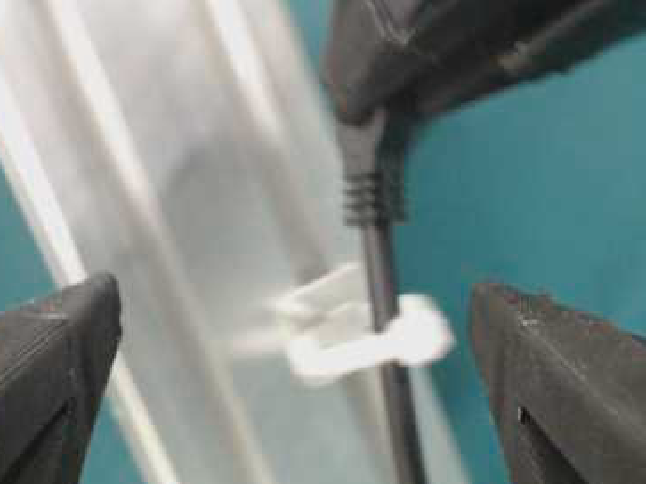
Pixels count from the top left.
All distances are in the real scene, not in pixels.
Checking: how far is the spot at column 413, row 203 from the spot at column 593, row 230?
5.2 cm
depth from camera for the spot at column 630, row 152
30.3 cm
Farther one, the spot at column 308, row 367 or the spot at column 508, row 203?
the spot at column 508, row 203
